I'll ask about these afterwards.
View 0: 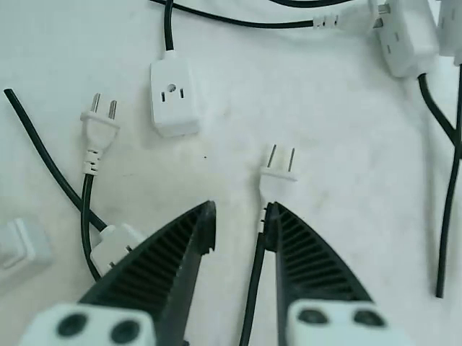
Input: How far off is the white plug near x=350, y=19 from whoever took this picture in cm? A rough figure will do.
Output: 21 cm
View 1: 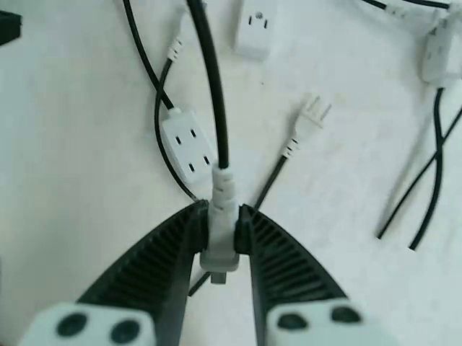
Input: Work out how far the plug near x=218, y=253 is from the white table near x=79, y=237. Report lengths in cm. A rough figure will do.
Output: 16 cm
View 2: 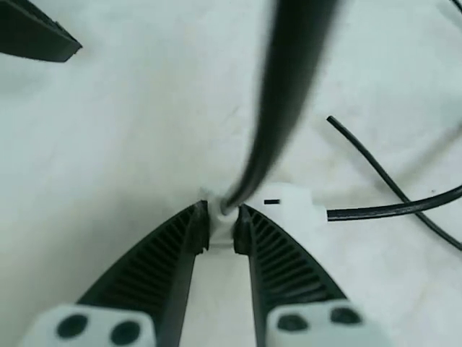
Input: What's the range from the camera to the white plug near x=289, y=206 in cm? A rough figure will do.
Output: 15 cm
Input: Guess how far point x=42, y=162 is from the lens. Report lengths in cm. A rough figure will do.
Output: 15 cm
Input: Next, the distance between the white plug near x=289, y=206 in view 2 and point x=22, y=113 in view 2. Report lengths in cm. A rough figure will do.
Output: 14 cm
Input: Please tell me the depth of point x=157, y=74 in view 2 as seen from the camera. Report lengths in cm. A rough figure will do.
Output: 18 cm
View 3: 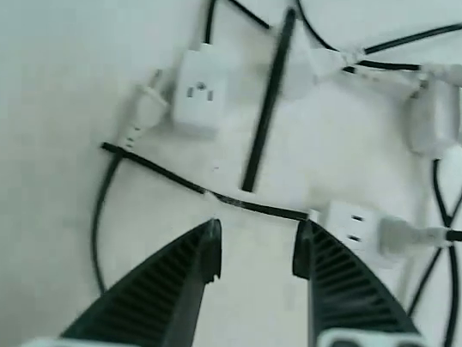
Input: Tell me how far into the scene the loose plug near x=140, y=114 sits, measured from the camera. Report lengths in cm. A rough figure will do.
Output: 24 cm
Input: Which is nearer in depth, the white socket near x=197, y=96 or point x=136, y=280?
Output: point x=136, y=280
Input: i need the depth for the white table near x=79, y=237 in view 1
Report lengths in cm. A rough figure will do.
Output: 25 cm
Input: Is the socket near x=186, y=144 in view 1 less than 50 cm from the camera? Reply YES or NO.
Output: YES
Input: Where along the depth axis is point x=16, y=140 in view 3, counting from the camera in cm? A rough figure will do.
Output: 23 cm
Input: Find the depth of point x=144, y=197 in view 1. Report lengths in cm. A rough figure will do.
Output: 25 cm
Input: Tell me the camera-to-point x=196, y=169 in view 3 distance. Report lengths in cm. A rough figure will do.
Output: 23 cm
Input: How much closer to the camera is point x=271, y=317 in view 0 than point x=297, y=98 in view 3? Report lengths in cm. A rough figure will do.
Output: 7 cm
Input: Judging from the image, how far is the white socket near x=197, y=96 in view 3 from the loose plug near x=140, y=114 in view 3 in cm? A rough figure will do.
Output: 4 cm
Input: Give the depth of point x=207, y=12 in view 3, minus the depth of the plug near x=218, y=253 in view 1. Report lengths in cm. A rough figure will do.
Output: 13 cm
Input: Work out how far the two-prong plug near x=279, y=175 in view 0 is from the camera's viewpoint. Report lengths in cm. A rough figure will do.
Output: 20 cm
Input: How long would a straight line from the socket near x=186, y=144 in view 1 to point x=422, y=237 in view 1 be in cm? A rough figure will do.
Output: 20 cm
